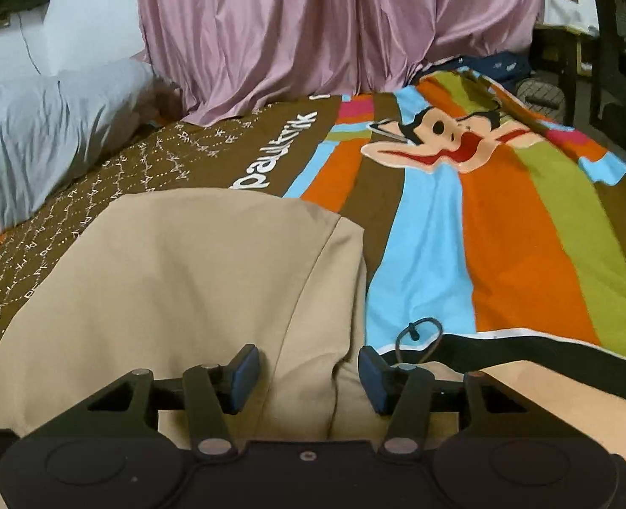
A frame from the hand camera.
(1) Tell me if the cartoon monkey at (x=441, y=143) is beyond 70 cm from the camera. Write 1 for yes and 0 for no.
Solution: 0
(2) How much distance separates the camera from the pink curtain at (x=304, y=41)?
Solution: 91.9 cm
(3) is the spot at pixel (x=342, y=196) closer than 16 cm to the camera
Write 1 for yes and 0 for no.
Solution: 0
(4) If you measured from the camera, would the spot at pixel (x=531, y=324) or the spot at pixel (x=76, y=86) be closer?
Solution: The spot at pixel (x=531, y=324)
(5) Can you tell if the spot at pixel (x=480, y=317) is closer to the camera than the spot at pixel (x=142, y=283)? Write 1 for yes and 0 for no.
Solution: 0
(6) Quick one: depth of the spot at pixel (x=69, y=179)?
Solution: 70.5 cm
